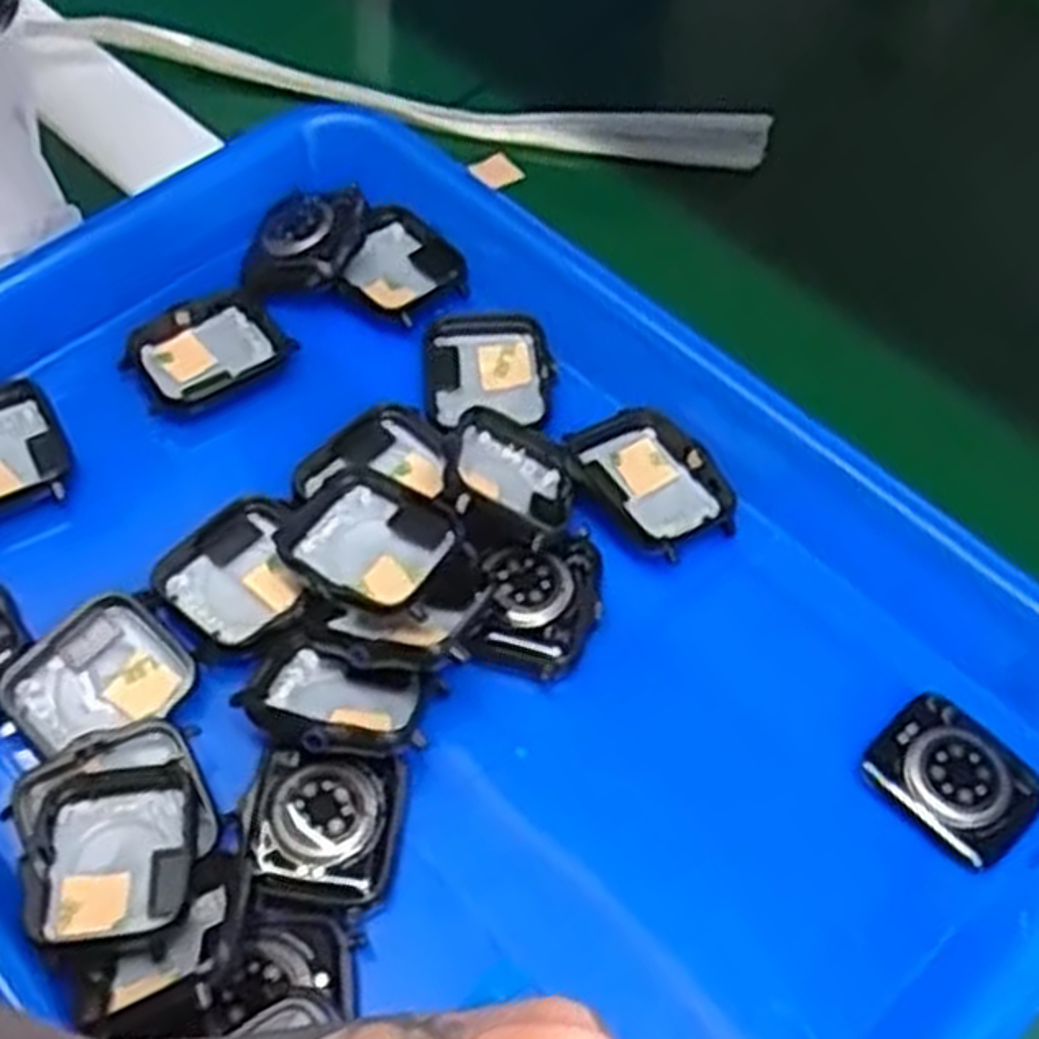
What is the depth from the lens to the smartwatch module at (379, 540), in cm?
34.1
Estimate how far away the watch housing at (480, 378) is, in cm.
38.1
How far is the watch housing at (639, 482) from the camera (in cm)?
36.1
